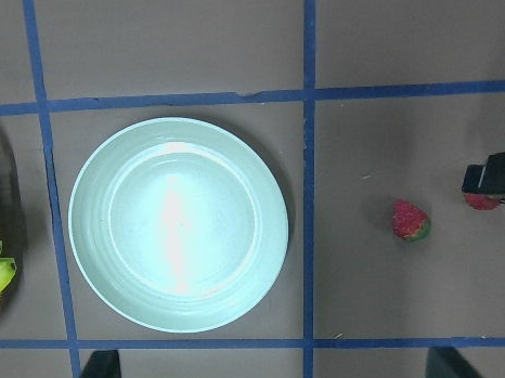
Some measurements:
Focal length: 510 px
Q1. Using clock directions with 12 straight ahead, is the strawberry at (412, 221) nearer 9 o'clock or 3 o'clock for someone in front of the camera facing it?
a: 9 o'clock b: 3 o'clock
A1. a

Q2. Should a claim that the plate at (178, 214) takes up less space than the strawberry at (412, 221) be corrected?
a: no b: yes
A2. b

